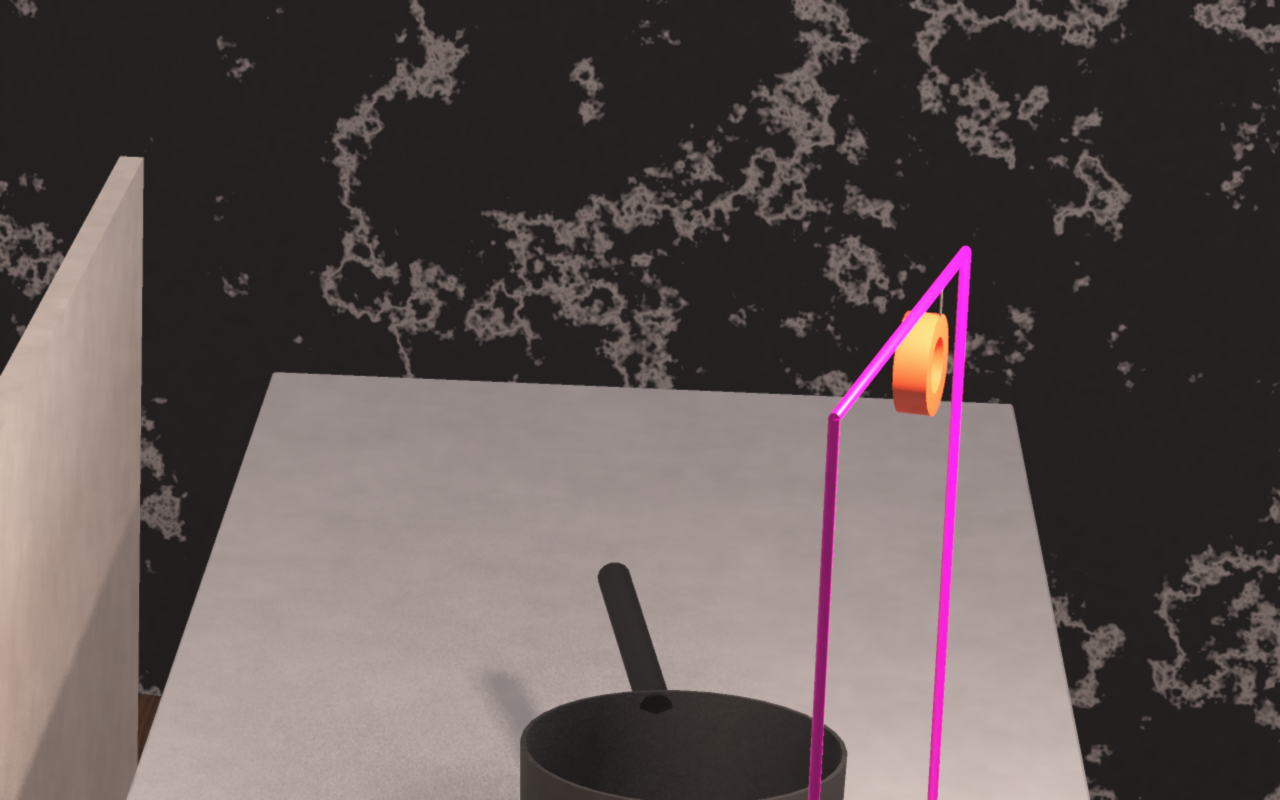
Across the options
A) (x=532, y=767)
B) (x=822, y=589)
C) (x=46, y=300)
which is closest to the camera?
(x=822, y=589)

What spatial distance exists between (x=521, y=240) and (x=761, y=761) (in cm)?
263.3

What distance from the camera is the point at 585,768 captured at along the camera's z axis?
9.775 ft

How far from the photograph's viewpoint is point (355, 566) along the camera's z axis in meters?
3.565

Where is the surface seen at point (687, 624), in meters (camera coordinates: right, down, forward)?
(0.035, 0.164, 3.467)

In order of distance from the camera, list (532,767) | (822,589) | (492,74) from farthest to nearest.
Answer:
(492,74), (532,767), (822,589)

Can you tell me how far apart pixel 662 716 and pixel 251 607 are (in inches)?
22.11

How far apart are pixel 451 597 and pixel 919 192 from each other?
203.0cm

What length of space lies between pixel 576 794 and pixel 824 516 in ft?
1.642

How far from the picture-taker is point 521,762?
2884mm

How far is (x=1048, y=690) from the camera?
11.024ft

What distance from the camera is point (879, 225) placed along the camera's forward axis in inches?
215.19

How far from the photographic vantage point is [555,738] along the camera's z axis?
9.687 ft

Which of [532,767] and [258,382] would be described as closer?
[532,767]

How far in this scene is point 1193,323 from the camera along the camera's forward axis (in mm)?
5408

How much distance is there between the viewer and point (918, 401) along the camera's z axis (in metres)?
2.624

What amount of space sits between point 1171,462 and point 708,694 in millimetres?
2537

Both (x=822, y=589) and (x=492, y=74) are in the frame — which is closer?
(x=822, y=589)

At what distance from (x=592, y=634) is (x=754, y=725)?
0.469 metres

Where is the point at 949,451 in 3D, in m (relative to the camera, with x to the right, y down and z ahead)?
(0.178, 0.030, 2.724)

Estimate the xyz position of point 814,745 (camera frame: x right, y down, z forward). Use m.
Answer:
(0.089, 0.175, 2.406)

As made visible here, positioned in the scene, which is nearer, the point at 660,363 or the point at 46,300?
the point at 46,300

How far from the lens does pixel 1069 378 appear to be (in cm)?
546.0
